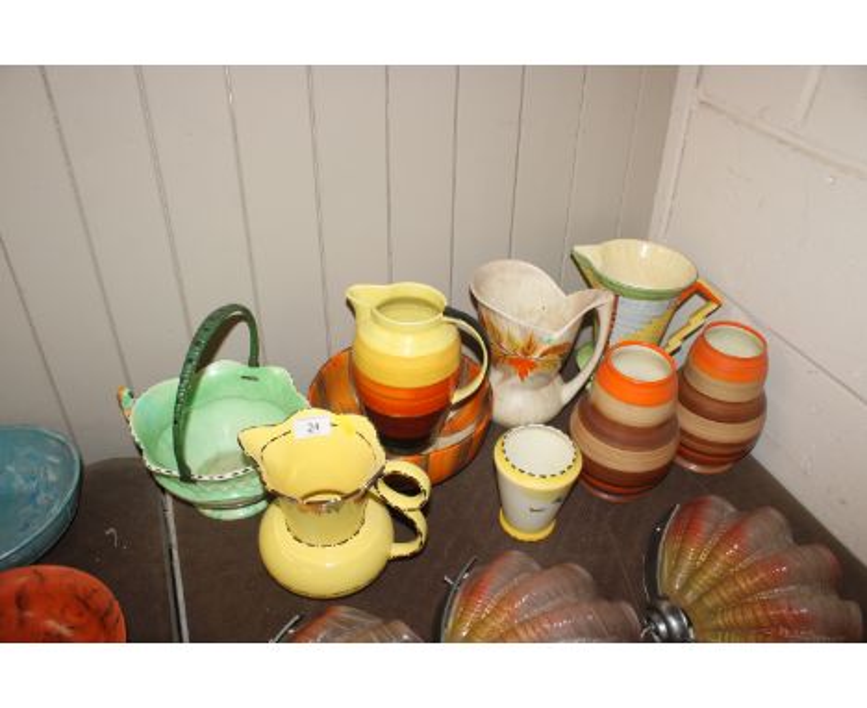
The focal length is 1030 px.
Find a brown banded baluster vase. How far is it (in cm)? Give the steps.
Pixel: (628, 421)
Opposite edges: (614, 501), (641, 341)
Size in pixels = √((641 − 614)² + (501 − 341)²) = 162 px
True size ≈ 17.8 cm
Depth = focal length × true size ÷ size in pixels = 1030 × 17.8 ÷ 162 = 113.2 cm
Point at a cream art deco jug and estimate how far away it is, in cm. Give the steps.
Pixel: (332, 503)
Opposite edges: (299, 412), (362, 586)
Size in pixels = √((362 − 299)² + (586 − 412)²) = 185 px
True size ≈ 18.8 cm
Depth = focal length × true size ÷ size in pixels = 1030 × 18.8 ÷ 185 = 104.7 cm
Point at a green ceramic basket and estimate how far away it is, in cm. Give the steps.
Pixel: (210, 421)
Opposite edges: (191, 503), (239, 304)
Size in pixels = √((239 − 191)² + (503 − 304)²) = 205 px
True size ≈ 23.5 cm
Depth = focal length × true size ÷ size in pixels = 1030 × 23.5 ÷ 205 = 118.1 cm
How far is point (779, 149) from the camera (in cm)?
117.2
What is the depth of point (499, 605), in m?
1.00
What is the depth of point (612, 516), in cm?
117.8
